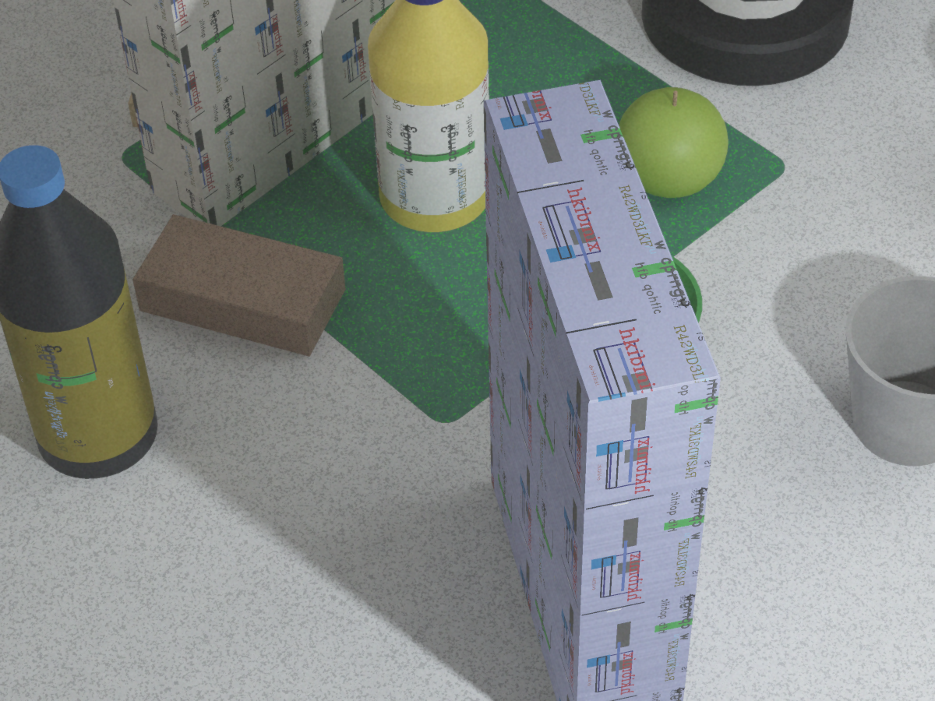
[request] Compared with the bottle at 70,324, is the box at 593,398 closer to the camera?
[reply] Yes.
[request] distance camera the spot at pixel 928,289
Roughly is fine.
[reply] Approx. 112 centimetres.
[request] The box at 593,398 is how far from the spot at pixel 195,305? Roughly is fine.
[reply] Approx. 44 centimetres.
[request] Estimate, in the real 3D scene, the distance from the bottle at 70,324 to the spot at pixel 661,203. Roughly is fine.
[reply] Approx. 40 centimetres.
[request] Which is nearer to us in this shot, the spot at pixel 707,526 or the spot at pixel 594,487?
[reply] The spot at pixel 594,487.
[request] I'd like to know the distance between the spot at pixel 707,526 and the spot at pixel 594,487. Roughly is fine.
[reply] Approx. 28 centimetres.
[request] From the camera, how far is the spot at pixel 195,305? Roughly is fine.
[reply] Approx. 119 centimetres.
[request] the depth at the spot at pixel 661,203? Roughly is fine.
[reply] Approx. 126 centimetres.
